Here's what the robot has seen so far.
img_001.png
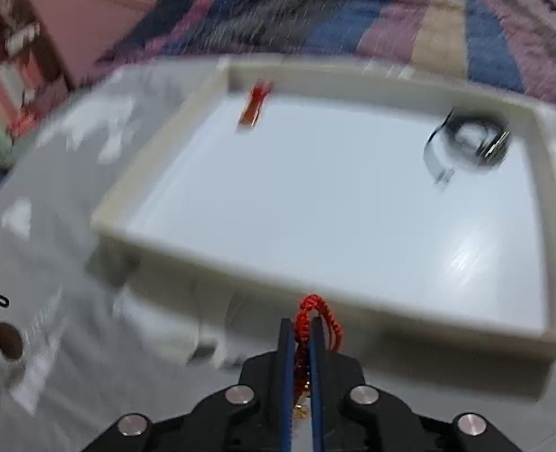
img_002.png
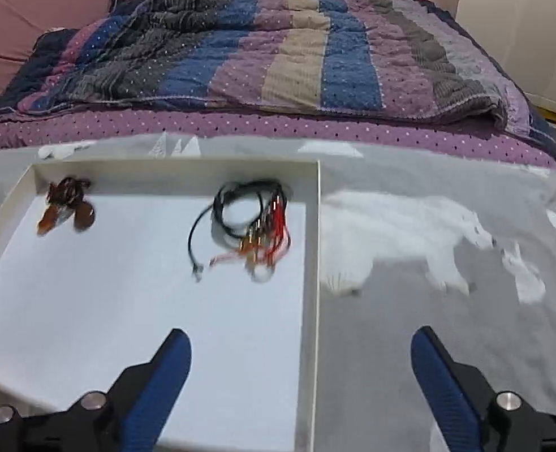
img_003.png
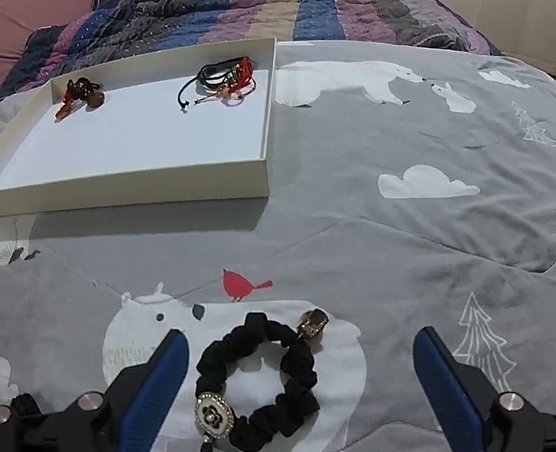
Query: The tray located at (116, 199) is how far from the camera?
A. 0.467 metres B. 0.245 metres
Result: B
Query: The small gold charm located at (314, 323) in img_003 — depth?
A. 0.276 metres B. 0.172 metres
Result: B
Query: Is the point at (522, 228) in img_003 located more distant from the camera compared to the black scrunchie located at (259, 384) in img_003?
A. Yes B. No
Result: A
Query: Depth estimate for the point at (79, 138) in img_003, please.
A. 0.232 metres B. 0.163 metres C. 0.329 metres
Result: C
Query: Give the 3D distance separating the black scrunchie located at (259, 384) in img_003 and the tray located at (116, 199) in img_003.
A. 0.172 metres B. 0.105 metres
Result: A
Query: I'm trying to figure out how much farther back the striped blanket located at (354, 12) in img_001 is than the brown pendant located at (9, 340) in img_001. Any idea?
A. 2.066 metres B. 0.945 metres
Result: B
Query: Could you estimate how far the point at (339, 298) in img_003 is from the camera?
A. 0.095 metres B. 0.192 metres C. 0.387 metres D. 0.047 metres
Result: B
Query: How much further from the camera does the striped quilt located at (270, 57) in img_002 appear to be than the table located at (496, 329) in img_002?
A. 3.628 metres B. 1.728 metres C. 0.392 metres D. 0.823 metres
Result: D
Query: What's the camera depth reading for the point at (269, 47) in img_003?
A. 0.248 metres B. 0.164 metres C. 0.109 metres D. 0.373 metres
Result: D
